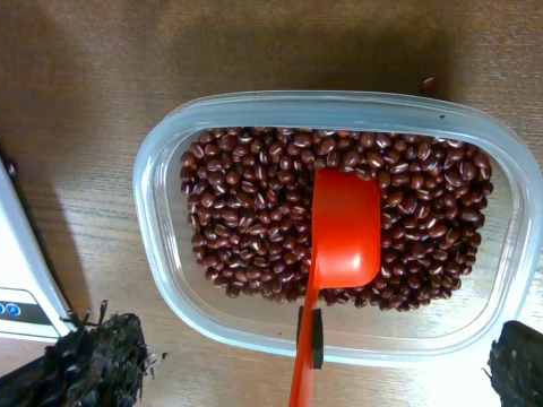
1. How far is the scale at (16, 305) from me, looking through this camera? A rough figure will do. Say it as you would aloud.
Twenty-eight centimetres
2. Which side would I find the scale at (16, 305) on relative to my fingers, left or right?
Left
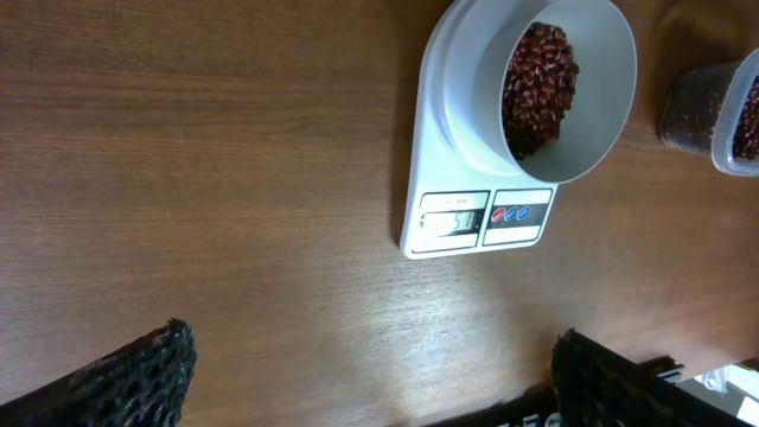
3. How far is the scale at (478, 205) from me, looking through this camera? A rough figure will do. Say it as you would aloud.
Thirty-three centimetres
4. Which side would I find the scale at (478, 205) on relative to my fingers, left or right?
Right
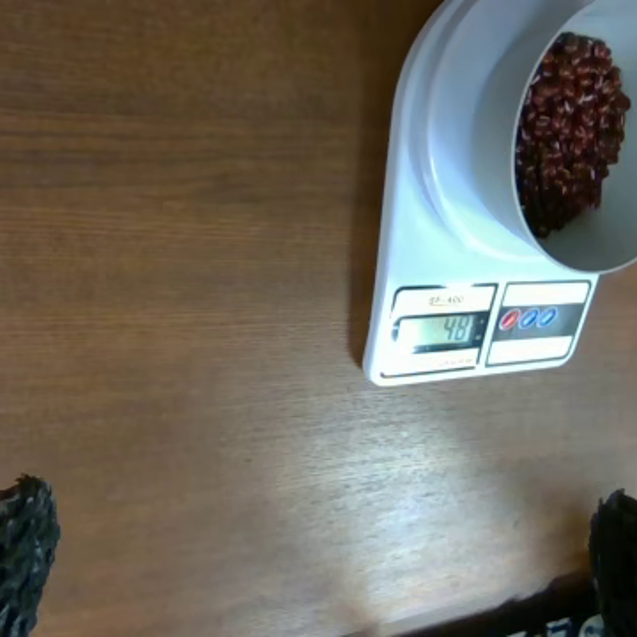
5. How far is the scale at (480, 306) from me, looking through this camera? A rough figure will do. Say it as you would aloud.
Thirty-three centimetres
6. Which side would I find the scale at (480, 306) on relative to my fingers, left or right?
Right
